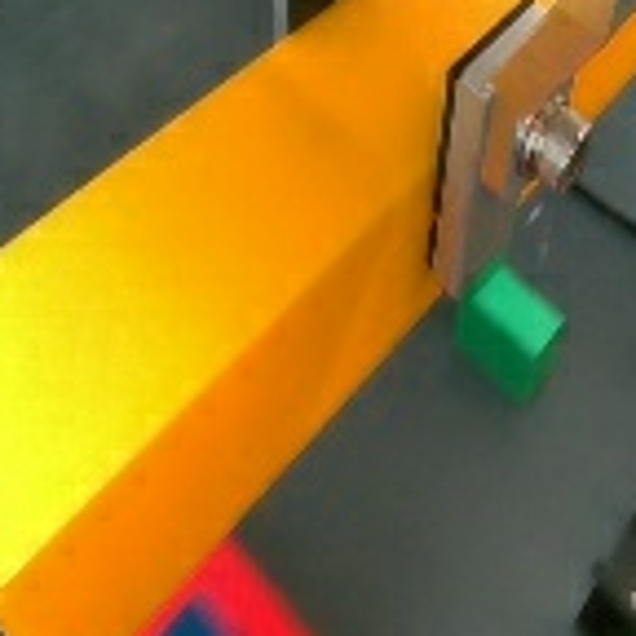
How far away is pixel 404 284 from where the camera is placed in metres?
0.14

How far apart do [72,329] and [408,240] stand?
0.06 metres

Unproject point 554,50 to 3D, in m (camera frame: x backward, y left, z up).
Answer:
(-0.115, -0.040, 0.034)

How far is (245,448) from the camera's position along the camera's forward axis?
126 mm

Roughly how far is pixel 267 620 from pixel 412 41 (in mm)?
250

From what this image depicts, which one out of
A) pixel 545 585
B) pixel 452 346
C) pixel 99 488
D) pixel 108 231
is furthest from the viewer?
pixel 452 346

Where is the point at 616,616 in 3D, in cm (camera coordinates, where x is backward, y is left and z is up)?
(-35.2, -15.5, -11.6)

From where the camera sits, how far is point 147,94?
464mm

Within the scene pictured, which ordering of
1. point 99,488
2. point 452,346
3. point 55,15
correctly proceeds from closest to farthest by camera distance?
point 99,488
point 55,15
point 452,346

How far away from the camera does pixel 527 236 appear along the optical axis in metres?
0.53

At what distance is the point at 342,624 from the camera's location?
0.39 meters

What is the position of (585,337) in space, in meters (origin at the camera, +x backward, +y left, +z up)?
(-0.483, -0.190, -0.010)

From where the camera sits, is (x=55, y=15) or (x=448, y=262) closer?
(x=448, y=262)

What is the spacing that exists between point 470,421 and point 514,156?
348mm

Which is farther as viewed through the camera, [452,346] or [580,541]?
[452,346]

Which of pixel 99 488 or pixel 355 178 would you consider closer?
pixel 99 488

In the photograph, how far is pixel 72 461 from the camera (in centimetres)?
10.2

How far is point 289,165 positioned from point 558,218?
1.478 feet

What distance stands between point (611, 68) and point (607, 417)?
0.30 m

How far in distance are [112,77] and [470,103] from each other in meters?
0.38

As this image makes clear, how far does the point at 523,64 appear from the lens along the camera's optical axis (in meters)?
0.12

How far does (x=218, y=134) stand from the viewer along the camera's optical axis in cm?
13.5

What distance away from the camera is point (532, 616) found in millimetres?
392
